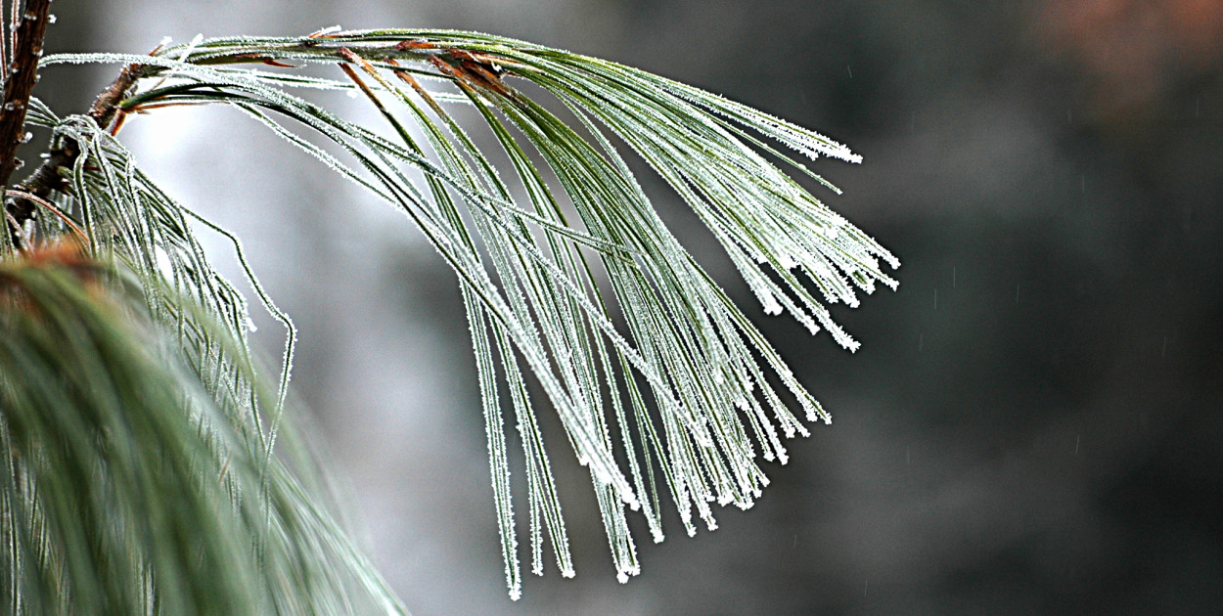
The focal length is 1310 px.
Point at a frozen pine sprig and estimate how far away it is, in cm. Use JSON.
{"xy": [568, 254], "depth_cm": 39.5}
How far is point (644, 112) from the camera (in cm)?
36.1
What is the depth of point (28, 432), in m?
0.254
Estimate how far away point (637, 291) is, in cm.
37.6
